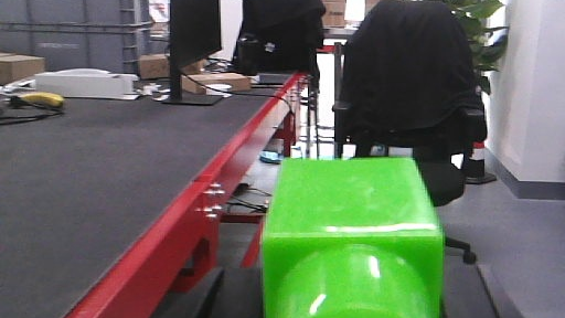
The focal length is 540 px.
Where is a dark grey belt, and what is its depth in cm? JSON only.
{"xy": [88, 172], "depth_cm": 113.2}
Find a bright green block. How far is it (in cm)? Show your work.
Pixel: (350, 226)
Endpoints: (263, 297), (443, 296)
Span in the image = √((443 − 263)² + (297 − 296)²) = 180 px
Real span ≈ 2.9 cm
Distance = focal length × real span / span in the image = 540 × 2.9 / 180 = 8.7 cm
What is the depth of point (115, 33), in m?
2.20
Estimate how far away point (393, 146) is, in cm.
234.0
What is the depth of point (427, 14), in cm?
227.3
